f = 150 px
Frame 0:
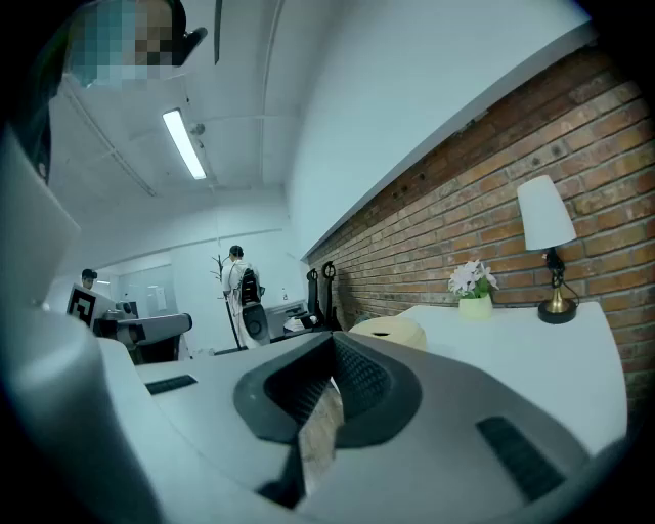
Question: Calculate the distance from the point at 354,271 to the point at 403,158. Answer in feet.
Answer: ~3.3 feet

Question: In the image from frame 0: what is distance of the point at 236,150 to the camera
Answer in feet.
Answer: ~6.8 feet

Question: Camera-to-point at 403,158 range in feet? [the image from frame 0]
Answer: ~1.8 feet

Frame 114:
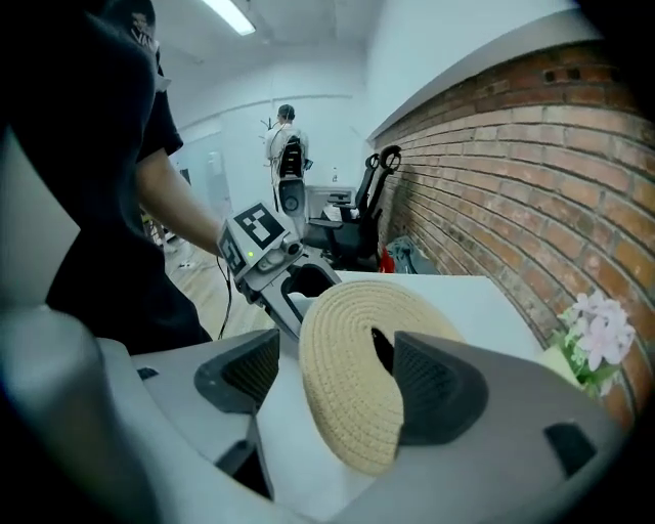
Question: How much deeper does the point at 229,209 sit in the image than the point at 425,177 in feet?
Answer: ~6.0 feet

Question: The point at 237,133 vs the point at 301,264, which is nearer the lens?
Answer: the point at 301,264

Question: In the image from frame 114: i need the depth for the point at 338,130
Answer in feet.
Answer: ~6.4 feet

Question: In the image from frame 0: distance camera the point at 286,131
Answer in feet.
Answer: ~6.2 feet

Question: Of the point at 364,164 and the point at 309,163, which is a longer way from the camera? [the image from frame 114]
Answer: the point at 364,164

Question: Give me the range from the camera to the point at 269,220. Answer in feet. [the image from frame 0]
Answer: ~9.8 feet

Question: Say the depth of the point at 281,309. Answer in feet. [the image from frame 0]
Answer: ~7.4 feet

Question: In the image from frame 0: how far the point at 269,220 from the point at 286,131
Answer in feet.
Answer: ~5.5 feet

